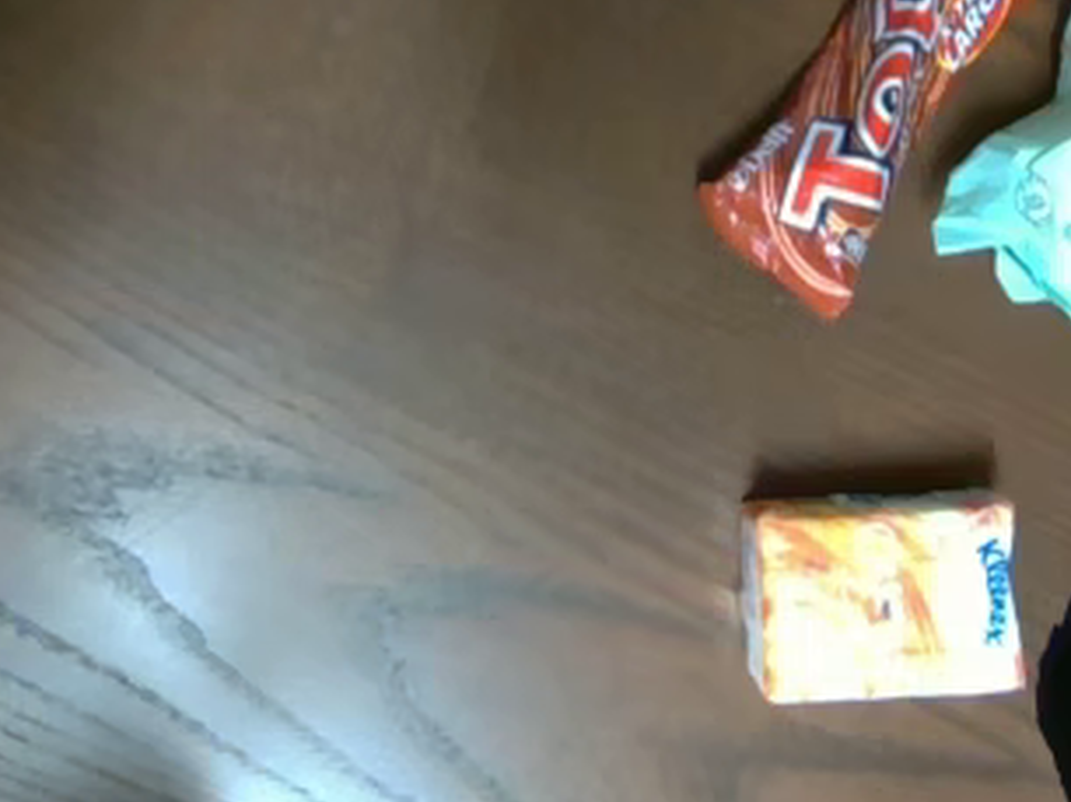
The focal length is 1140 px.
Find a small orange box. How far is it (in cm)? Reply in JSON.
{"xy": [883, 614], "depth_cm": 30.7}
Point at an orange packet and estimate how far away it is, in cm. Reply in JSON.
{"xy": [796, 201], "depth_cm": 31.4}
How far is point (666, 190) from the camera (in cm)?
33.5
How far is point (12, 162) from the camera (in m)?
0.322
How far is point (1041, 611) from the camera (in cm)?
34.2
